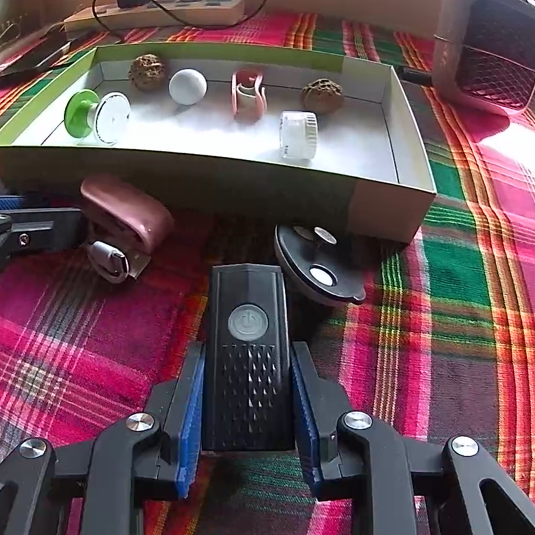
The span of the black remote from edge to edge is 25 mm.
